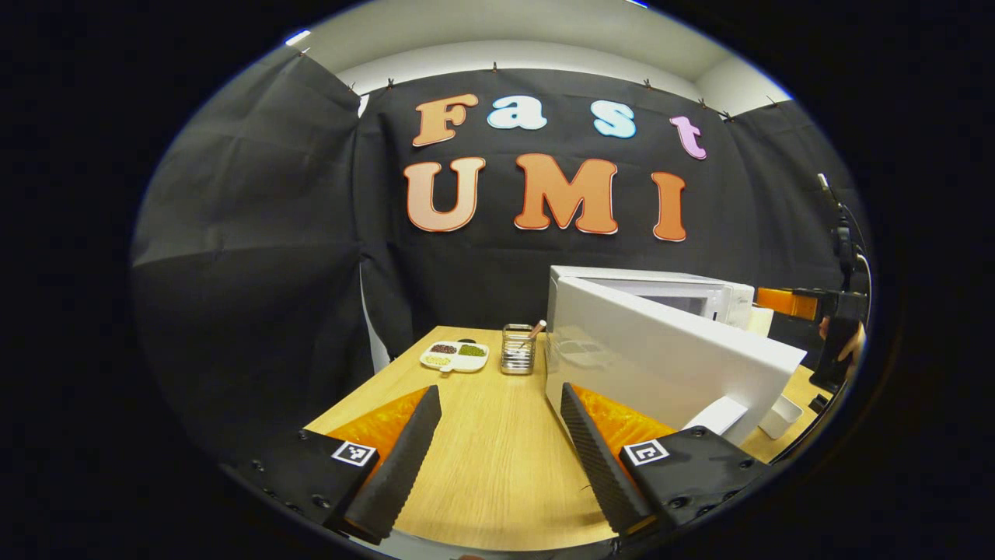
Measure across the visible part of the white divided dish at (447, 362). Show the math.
Real size ≈ 16.5 cm
Opposite edges: (420, 356), (488, 356)
Size in the image = 488 - 420 = 68 px
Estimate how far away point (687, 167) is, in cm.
70.5
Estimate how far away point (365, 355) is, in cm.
92.0
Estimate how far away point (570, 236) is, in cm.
80.2
